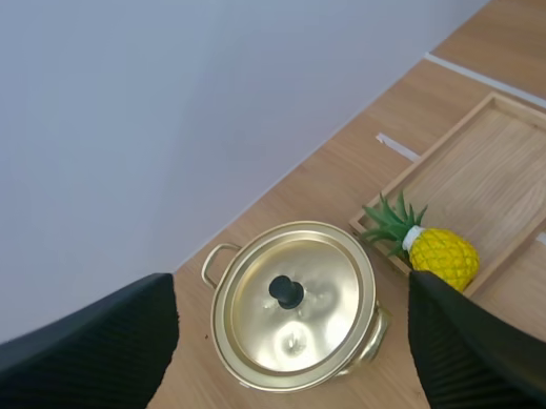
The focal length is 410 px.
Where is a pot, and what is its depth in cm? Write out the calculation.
Pixel: (308, 342)
Edge pixels: (212, 336), (373, 277)
Size in pixels = √((373 - 212)² + (336 - 277)²) = 171 px
Actual size ≈ 16.8 cm
Distance = focal length · actual size / size in pixels = 410 · 16.8 / 171 = 40.3 cm
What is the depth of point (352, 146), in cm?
59.2
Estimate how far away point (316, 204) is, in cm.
55.2
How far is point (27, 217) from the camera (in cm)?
40.3
